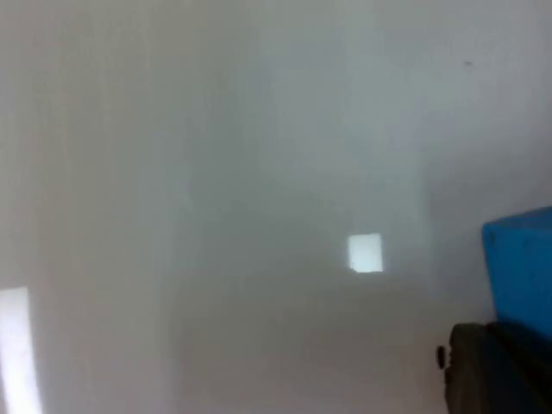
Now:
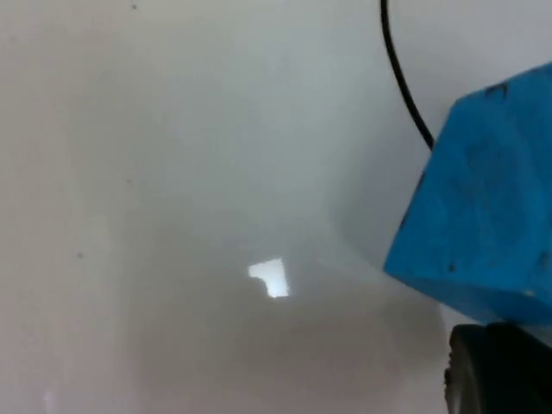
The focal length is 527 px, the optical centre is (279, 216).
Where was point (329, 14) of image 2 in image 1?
out of view
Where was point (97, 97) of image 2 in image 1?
out of view
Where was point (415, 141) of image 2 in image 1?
out of view
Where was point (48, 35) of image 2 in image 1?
out of view
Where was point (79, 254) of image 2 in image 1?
out of view
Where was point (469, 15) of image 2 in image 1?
out of view
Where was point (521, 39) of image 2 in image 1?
out of view
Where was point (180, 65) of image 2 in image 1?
out of view
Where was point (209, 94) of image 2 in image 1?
out of view
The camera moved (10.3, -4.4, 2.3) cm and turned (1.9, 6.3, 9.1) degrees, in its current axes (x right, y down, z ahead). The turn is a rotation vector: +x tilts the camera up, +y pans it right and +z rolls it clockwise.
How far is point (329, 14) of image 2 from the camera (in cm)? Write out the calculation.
In image 1: out of view, so can't triangulate
Depth by eye ≈ 13.9 cm
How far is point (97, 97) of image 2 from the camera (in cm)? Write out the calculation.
In image 1: out of view, so can't triangulate
Depth by eye ≈ 12.2 cm
